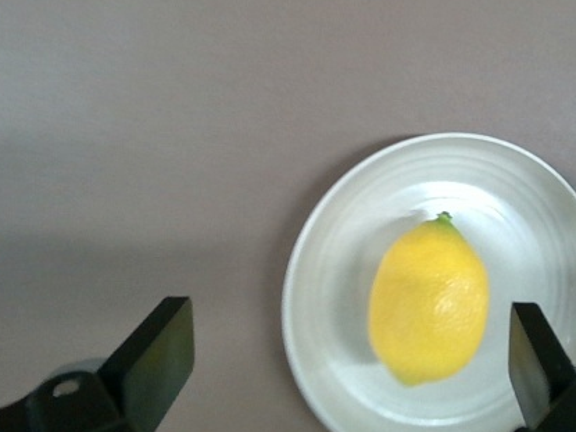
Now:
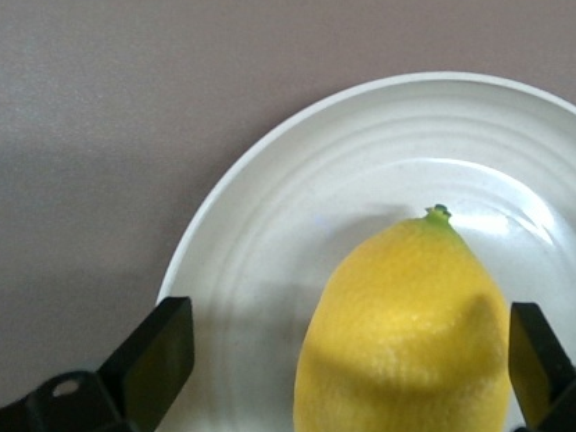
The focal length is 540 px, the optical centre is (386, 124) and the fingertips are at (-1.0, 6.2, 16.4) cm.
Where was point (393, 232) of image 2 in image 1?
[420, 230]
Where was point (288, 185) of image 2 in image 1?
[352, 201]
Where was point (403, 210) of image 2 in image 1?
[421, 213]
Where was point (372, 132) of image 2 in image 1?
[402, 167]
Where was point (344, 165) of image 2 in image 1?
[386, 188]
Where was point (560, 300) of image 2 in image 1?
[517, 263]
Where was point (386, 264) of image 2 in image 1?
[418, 248]
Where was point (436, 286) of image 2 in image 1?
[446, 259]
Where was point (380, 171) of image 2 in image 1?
[407, 190]
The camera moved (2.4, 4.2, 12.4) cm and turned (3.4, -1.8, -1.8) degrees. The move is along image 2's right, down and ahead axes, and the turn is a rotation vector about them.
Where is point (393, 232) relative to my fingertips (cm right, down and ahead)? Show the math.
Match in image 1: (420, 230)
Lens distortion: small
Without the rotation = (420, 230) rotated by (-3.4, 1.8, 1.8) degrees = (434, 265)
Shift in x = 434 - 393 = 41 px
Pixels from centre = 434 - 386 = 48 px
Depth = (focal length · move right - pixels from centre · move ahead) / shift = (540 · 2.4 - 48 · 12.4) / 41 = (1296 - 595.2) / 41 = 700.8 / 41 = 17.1 cm
Right of the camera = (x - centre x) · depth / focal length = (393 - 386) · 17.1 / 540 = 0.2 cm
Down from the camera = (y - centre y) · depth / focal length = (232 - 124) · 17.1 / 540 = 3.4 cm
From the fingertips = (right, down, depth) - fingertips = (0.2, 3.4, 17.1) - (-1.0, 6.2, 16.4) = (1.2, -2.8, 0.7) cm
Is that point where the fingertips would close? no
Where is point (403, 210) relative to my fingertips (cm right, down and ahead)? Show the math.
Match in image 1: (421, 213)
Lens distortion: small
Without the rotation = (421, 213) rotated by (-3.4, 1.8, 1.8) degrees = (435, 248)
Shift in y = 248 - 210 = 38 px
Pixels from centre = 248 - 124 = 124 px
Depth = (focal length · move down - pixels from centre · move ahead) / shift = (540 · 4.2 - 124 · 12.4) / 38 = (2268 - 1537.6) / 38 = 730.4 / 38 = 19.2 cm
Right of the camera = (x - centre x) · depth / focal length = (403 - 386) · 19.2 / 540 = 0.6 cm
Down from the camera = (y - centre y) · depth / focal length = (210 - 124) · 19.2 / 540 = 3.1 cm
From the fingertips = (right, down, depth) - fingertips = (0.6, 3.1, 19.2) - (-1.0, 6.2, 16.4) = (1.6, -3.1, 2.8) cm
Is that point where the fingertips would close? no
